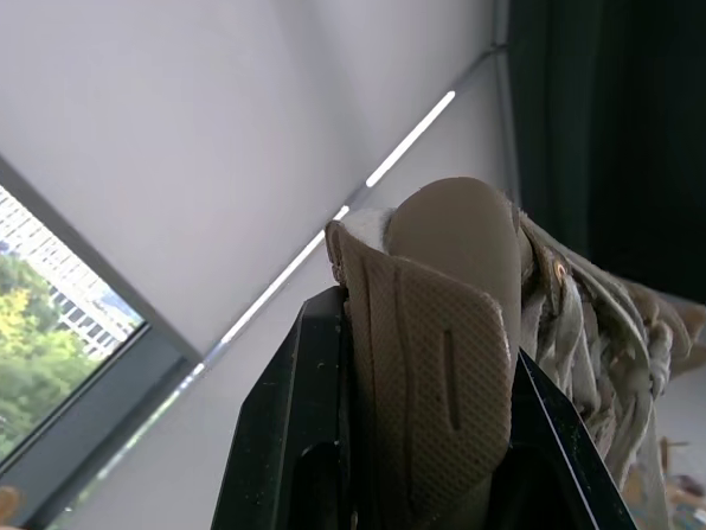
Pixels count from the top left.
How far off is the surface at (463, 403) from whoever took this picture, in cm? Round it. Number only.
6
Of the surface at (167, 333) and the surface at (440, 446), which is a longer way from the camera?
surface at (167, 333)
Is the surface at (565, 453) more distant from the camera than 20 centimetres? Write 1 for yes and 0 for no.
0
